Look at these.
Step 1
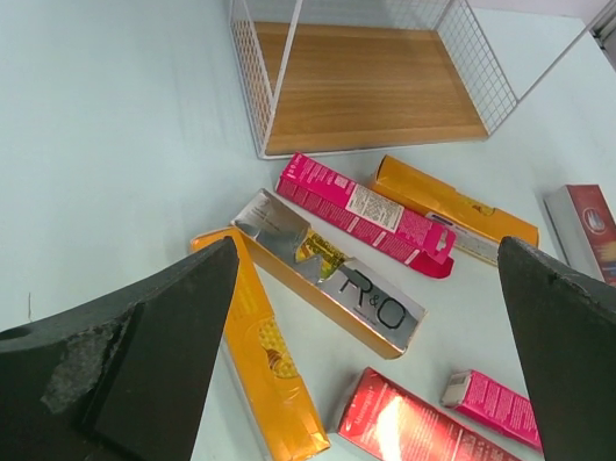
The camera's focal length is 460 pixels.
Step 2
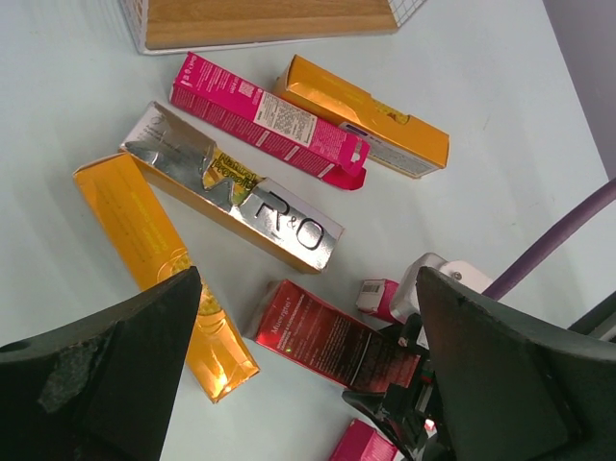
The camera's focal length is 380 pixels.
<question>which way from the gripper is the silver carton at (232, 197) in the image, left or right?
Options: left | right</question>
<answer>left</answer>
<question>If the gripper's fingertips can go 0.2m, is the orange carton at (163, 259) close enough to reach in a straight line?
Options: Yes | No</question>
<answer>Yes</answer>
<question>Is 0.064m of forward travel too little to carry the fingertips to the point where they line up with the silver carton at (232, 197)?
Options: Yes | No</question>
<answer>Yes</answer>
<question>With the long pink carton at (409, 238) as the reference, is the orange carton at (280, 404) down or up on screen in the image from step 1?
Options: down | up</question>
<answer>down</answer>
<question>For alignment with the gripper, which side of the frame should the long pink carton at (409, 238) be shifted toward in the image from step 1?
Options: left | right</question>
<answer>left</answer>
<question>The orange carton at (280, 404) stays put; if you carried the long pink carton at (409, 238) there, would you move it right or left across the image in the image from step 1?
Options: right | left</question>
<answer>left</answer>
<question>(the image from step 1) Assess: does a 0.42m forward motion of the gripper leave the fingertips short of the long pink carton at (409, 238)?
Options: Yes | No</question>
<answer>No</answer>
